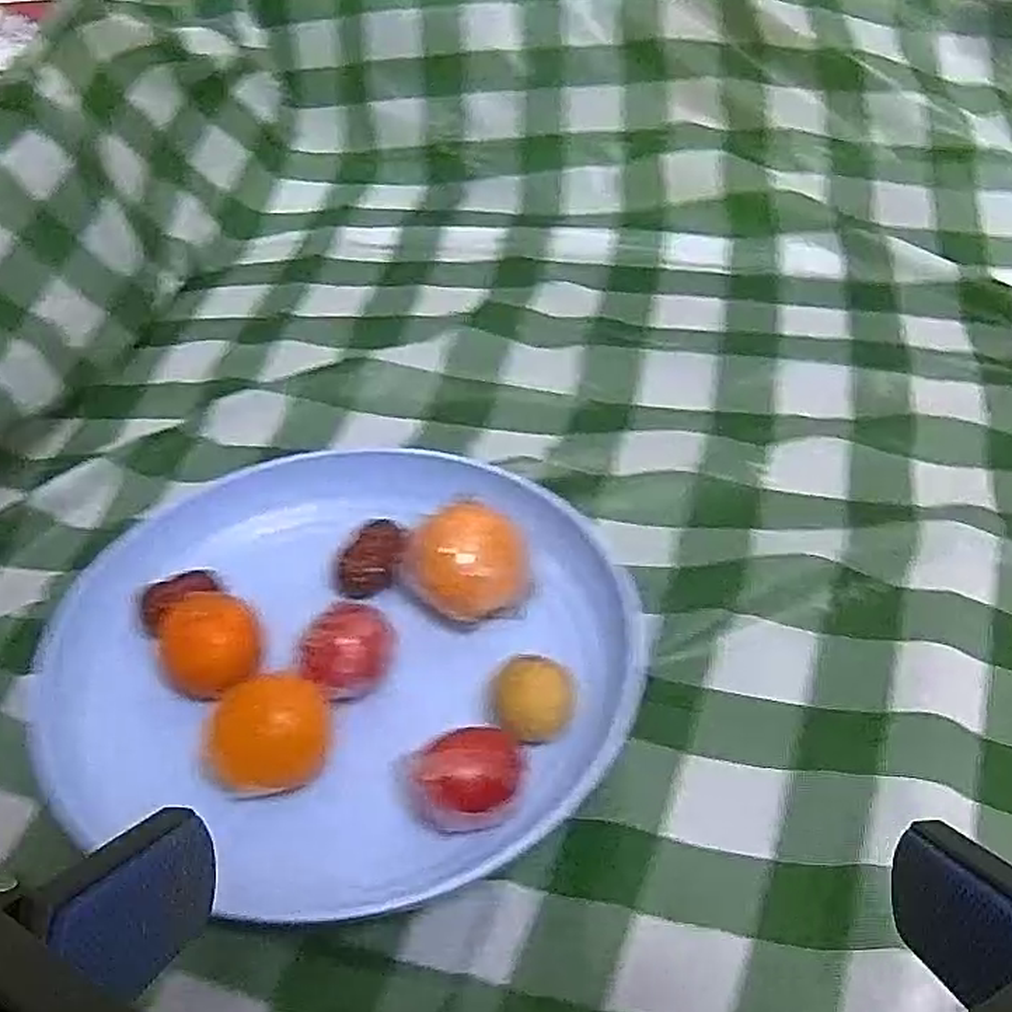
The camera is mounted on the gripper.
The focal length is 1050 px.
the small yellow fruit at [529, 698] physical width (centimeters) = 2.5
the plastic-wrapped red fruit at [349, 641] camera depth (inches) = 12.9
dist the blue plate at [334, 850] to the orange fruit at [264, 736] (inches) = 1.5
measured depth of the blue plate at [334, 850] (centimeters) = 29.7
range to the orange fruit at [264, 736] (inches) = 11.7
